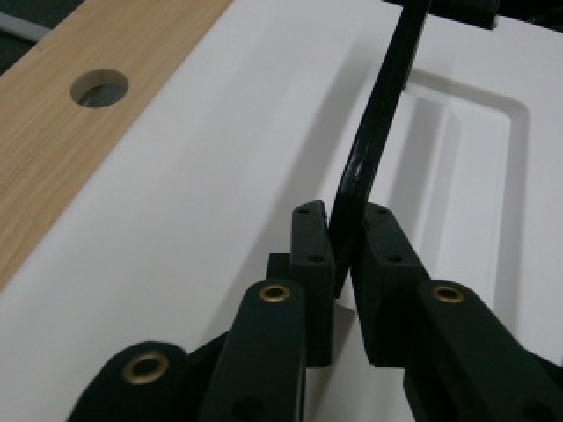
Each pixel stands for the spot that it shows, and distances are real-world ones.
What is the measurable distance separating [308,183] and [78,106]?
272 millimetres

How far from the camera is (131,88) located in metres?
0.35

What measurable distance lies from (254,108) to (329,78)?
4.2 cm

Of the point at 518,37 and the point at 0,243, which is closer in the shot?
the point at 518,37

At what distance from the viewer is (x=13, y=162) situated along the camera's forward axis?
30.6 centimetres

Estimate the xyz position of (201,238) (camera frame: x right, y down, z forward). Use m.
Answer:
(-0.027, 0.009, 0.132)

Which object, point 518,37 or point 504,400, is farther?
point 518,37

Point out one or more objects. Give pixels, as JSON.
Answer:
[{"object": "white box", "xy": [148, 218]}]

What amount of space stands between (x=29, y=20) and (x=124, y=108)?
140.7 cm

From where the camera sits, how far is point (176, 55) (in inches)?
14.80

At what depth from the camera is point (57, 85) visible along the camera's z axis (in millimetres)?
349

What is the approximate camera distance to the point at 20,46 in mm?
1317

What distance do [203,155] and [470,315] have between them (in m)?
0.12

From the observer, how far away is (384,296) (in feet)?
0.25

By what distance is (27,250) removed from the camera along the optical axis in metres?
0.27

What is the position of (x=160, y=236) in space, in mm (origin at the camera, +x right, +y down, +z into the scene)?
(-43, 9, 139)

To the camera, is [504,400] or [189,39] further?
[189,39]

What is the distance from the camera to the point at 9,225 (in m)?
0.28
